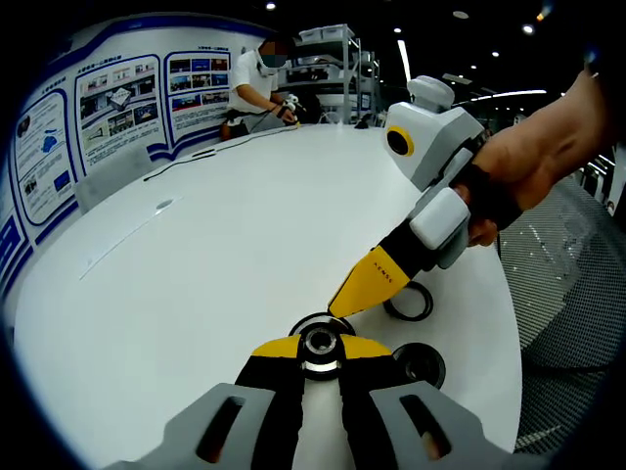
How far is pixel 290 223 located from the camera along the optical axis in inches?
10.52

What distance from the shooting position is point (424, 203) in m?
0.098

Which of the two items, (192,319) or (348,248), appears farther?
(348,248)

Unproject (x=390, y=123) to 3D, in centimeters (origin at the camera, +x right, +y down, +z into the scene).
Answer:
(5.7, -9.1, 13.7)

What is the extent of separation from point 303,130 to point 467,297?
48.68 inches

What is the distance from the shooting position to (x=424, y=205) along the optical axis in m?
0.097

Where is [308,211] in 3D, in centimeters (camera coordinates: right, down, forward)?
(-1.4, -4.2, 29.2)

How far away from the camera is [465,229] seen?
0.101m

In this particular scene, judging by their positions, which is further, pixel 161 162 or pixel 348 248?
pixel 161 162

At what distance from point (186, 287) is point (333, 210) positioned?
216 millimetres

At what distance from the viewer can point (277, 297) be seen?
0.172 m

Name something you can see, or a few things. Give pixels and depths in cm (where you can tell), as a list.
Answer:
- small metal wheel (322,340): 12.1 cm
- loose rubber ring (422,311)
- person (255,83): 107.3 cm

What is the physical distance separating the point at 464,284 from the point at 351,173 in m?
0.327

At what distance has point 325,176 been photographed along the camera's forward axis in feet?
1.343

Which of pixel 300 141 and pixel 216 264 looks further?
pixel 300 141

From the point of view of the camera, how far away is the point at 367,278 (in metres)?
0.106

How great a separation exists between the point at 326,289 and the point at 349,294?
0.236 ft

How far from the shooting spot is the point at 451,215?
0.088 metres
